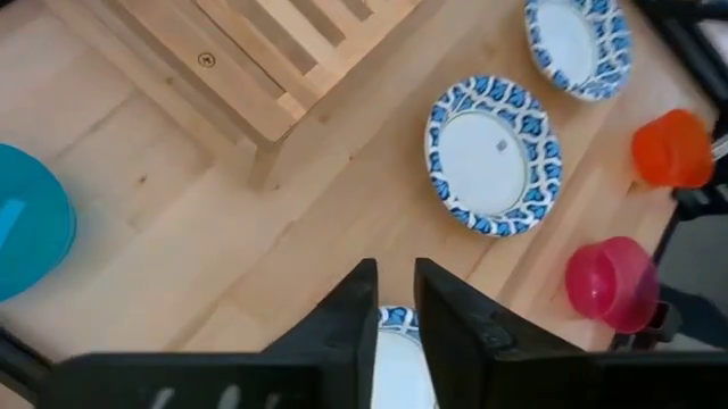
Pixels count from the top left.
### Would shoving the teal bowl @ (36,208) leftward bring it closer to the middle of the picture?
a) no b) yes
a

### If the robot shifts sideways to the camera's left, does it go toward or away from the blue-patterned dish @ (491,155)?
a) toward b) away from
b

